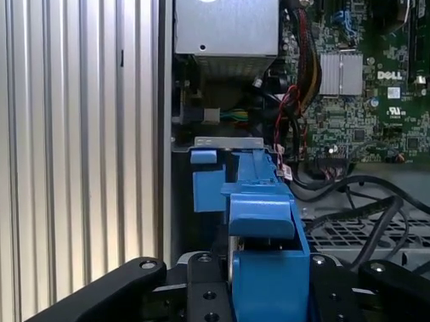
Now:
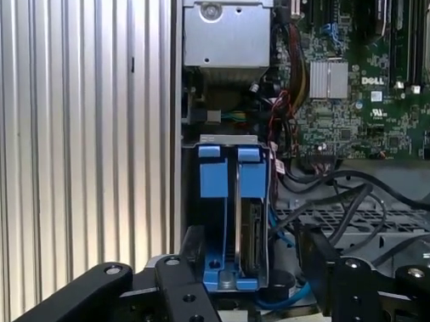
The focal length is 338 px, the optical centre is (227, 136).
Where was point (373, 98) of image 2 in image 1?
[390, 95]
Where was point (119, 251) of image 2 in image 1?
[107, 264]
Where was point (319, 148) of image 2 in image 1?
[330, 150]
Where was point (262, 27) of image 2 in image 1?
[269, 7]
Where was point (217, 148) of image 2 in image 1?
[214, 152]
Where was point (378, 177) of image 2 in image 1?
[395, 183]
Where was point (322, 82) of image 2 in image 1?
[333, 77]
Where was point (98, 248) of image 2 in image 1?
[83, 261]
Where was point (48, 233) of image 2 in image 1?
[28, 244]
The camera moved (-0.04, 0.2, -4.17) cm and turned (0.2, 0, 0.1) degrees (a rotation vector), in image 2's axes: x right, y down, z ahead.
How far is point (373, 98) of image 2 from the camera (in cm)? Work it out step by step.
Same point in image 1: (390, 95)
Lens distortion: small
Corrected for the turn = (390, 95) rotated by (-0.2, 0, -0.1) degrees = (390, 96)
Disparity in x = 390 − 373 = 17 px
Pixels from centre = 390 − 227 = 163 px
Depth = (focal length × move right − pixels from centre × move ahead) ÷ disparity = (338 × (-0.04) − 163 × (-4.17)) ÷ 17 = (-13.52 − (-679.71)) ÷ 17 = 666.19 ÷ 17 = 39.2 cm
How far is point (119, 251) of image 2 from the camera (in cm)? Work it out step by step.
Same point in image 1: (107, 264)
Lens distortion: small
Corrected for the turn = (107, 264) rotated by (-0.2, 0, -0.1) degrees = (107, 266)
Disparity in y = 266 − 251 = 15 px
Pixels from centre = 266 − 136 = 130 px
Depth = (focal length × move down − pixels from centre × move ahead) ÷ disparity = (338 × 0.2 − 130 × (-4.17)) ÷ 15 = (67.6 − (-542.1)) ÷ 15 = 609.7 ÷ 15 = 40.6 cm
